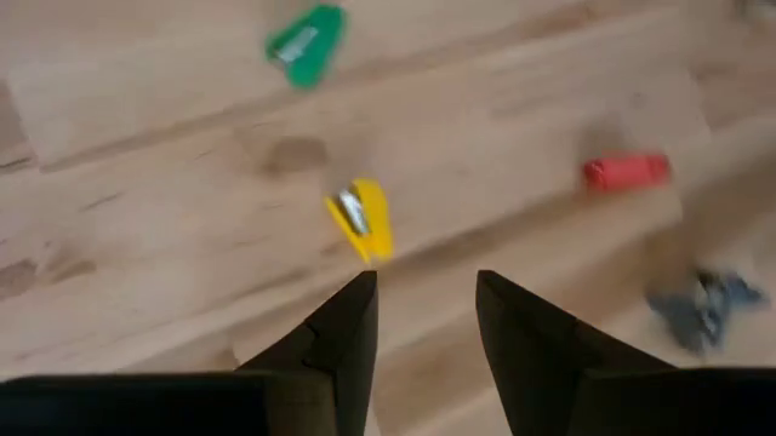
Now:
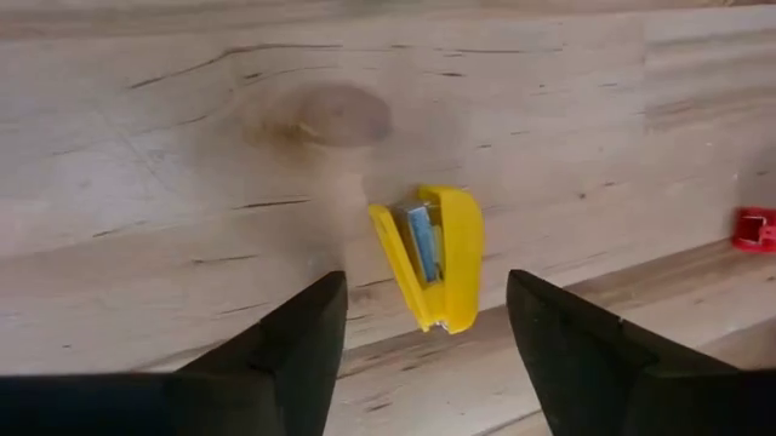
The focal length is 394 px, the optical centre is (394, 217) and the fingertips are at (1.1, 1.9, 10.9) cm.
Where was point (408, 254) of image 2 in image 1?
[347, 221]
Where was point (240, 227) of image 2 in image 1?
[253, 222]
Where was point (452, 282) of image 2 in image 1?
[376, 233]
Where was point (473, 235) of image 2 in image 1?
[381, 204]
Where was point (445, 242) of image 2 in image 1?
[366, 210]
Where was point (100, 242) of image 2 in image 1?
[180, 241]
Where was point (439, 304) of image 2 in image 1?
[371, 246]
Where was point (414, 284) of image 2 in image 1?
[353, 236]
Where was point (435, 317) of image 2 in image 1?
[371, 254]
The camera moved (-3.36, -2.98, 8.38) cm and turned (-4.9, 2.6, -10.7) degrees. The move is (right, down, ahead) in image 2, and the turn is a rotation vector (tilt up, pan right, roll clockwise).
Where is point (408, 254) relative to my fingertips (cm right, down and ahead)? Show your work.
In image 1: (347, 221)
Lens distortion: small
Corrected for the turn = (347, 221) rotated by (4.9, -2.6, 10.7) degrees = (332, 177)
Disparity in y = 177 − 254 = -77 px
Pixels from centre = 177 − 217 = -40 px
Depth = (focal length × move down − pixels from centre × move ahead) / disparity = (394 × (-2.98) − (-40) × 8.38) / (-77) = (-1174.12 − (-335.2)) / (-77) = -838.92 / (-77) = 10.9 cm
Right of the camera = (x − centre x) × depth / focal length = (408 − 394) × 10.9 / 394 = 0.4 cm
Down from the camera = (y − centre y) × depth / focal length = (254 − 217) × 10.9 / 394 = 1.0 cm
From the fingertips = (right, down, depth) − fingertips = (0.4, 1.0, 10.9) − (1.1, 1.9, 10.9) = (-0.7, -0.9, 0.0) cm
Is that point where the fingertips would close? yes
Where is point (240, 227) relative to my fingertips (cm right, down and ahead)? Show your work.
In image 1: (253, 222)
Lens distortion: small
Corrected for the turn = (253, 222) rotated by (4.9, -2.6, 10.7) degrees = (236, 160)
Disparity in y = 160 − 227 = -67 px
Pixels from centre = 160 − 217 = -57 px
Depth = (focal length × move down − pixels from centre × move ahead) / disparity = (394 × (-2.98) − (-57) × 8.38) / (-67) = (-1174.12 − (-477.66)) / (-67) = -696.46 / (-67) = 10.4 cm
Right of the camera = (x − centre x) × depth / focal length = (240 − 394) × 10.4 / 394 = -4.1 cm
Down from the camera = (y − centre y) × depth / focal length = (227 − 217) × 10.4 / 394 = 0.3 cm
From the fingertips = (right, down, depth) − fingertips = (-4.1, 0.3, 10.4) − (1.1, 1.9, 10.9) = (-5.2, -1.6, -0.5) cm
Is that point where the fingertips would close? no
